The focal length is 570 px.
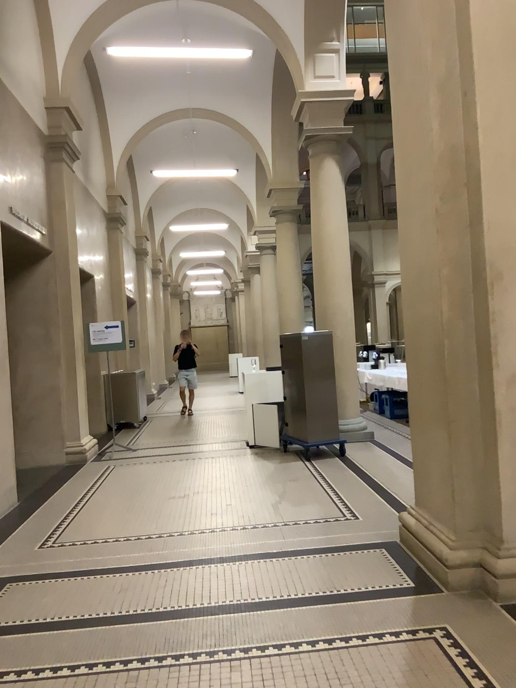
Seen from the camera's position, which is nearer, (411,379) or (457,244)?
(457,244)

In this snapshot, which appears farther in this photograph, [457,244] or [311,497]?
[311,497]

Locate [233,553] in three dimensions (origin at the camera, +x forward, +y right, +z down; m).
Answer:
(3.78, -0.17, 1.39)

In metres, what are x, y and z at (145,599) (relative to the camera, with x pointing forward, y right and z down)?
(3.19, -0.63, 1.43)

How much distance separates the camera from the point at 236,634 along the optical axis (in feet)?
9.08

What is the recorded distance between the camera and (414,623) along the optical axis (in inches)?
108

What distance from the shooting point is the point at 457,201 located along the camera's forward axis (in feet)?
10.3

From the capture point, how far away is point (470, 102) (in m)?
3.11

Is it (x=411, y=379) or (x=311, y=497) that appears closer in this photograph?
(x=411, y=379)

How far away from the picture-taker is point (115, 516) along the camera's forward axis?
4707 mm

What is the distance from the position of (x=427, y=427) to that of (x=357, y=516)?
1.28 m

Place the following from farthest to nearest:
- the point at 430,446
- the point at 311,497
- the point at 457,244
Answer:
the point at 311,497, the point at 430,446, the point at 457,244

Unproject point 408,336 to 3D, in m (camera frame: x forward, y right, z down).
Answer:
(3.49, 0.91, -0.04)

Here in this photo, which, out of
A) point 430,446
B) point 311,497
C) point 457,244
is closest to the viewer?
point 457,244

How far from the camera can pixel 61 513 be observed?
4.85 m

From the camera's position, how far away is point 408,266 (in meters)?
3.39

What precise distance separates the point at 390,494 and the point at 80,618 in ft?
9.13

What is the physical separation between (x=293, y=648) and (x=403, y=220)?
2392 mm

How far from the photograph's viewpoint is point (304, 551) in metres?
3.76

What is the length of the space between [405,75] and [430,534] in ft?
9.12

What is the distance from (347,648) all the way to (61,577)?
1895mm

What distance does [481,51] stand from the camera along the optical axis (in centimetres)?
308

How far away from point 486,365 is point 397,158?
4.78 ft
